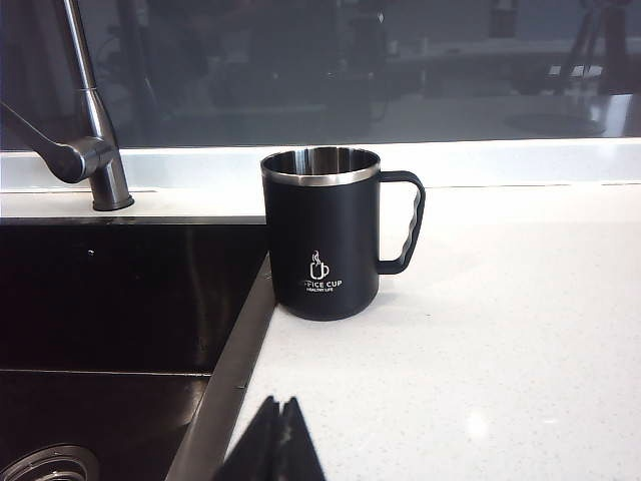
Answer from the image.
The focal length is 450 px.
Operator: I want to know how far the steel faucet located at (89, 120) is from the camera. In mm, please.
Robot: 533 millimeters
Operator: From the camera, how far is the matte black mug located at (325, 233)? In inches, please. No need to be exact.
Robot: 12 inches
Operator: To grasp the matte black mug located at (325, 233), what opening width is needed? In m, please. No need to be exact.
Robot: 0.11 meters
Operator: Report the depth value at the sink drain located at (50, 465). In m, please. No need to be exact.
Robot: 0.46 meters
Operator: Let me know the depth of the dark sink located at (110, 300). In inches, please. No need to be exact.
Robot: 21 inches
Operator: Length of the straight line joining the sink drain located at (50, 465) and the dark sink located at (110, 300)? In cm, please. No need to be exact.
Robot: 18 centimeters
